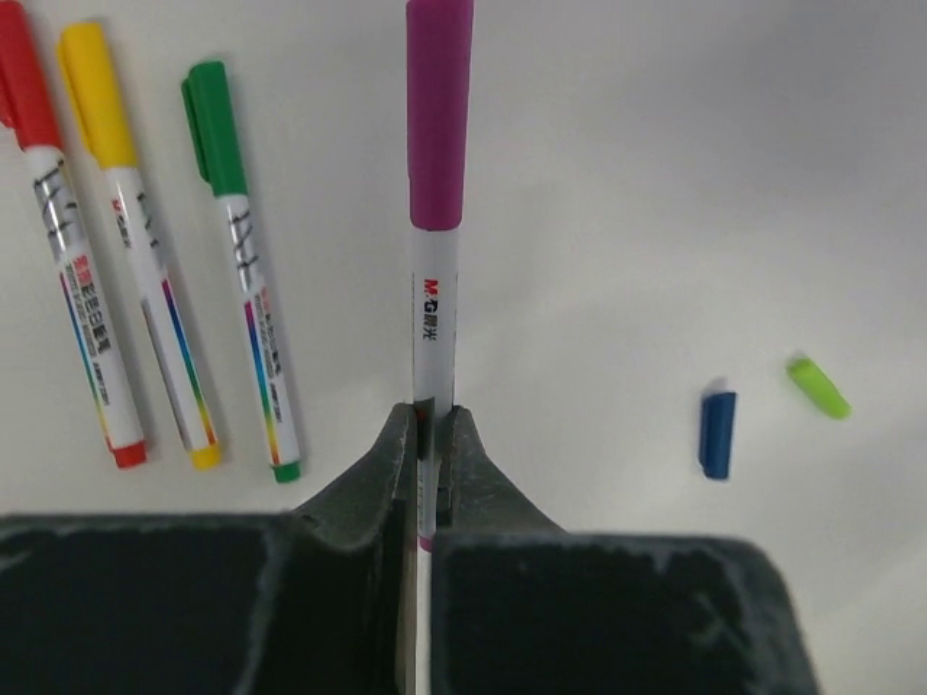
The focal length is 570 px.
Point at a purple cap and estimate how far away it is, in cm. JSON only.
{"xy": [439, 25], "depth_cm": 9.3}
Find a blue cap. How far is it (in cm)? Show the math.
Position in the image: (719, 404)
Edges: (711, 477), (720, 392)
Span in pixels = √((720 - 711)² + (477 - 392)²) = 85 px
Actual span ≈ 4.1 cm
Distance = focal length × actual span / span in pixels = 570 × 4.1 / 85 = 27.5 cm
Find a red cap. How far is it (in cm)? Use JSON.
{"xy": [26, 112], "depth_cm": 16.4}
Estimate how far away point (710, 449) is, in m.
0.265
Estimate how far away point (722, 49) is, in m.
0.254
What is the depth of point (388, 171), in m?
0.209
